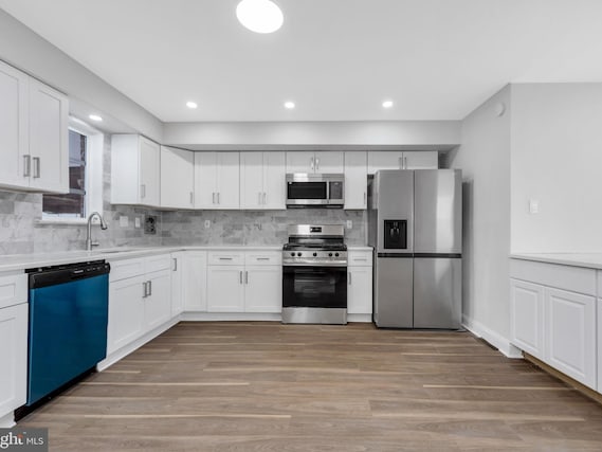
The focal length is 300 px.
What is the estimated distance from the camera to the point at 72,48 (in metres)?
2.29

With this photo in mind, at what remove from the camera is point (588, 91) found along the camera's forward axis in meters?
2.59

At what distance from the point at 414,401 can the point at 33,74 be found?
11.2 ft

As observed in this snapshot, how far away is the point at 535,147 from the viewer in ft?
8.60

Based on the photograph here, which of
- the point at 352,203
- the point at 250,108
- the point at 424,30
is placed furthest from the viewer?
the point at 352,203

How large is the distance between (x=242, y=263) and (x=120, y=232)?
1.46 meters

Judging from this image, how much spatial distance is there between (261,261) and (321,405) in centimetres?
208

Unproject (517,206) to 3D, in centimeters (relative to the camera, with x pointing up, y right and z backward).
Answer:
(17, 195, -263)

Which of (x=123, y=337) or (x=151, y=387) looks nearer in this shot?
(x=151, y=387)

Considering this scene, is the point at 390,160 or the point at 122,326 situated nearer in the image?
the point at 122,326

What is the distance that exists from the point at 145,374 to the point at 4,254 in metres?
1.36

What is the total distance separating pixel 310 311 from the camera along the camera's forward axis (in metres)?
3.68

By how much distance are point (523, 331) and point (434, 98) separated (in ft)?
7.62

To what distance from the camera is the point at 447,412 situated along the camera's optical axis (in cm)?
187

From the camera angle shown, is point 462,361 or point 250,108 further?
point 250,108

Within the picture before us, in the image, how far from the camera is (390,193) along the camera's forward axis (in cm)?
346

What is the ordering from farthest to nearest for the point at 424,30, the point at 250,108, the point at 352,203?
the point at 352,203
the point at 250,108
the point at 424,30

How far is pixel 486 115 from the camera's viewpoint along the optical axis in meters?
3.05

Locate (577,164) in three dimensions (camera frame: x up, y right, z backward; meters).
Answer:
(0.55, 2.46, -2.58)

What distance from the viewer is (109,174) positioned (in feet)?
11.5

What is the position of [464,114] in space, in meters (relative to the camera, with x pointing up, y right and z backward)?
(1.29, 1.91, -3.42)

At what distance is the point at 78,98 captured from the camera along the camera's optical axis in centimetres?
253

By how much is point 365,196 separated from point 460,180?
3.74ft
